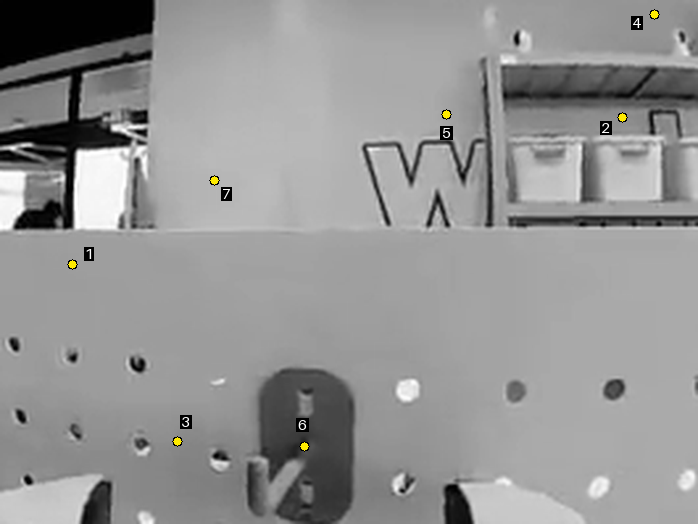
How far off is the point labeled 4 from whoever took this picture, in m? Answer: 2.32
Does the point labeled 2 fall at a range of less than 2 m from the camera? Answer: nope
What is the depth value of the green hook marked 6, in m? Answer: 0.14
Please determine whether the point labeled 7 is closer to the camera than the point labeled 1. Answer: nope
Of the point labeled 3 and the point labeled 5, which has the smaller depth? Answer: point labeled 3
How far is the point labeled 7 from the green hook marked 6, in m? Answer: 2.62
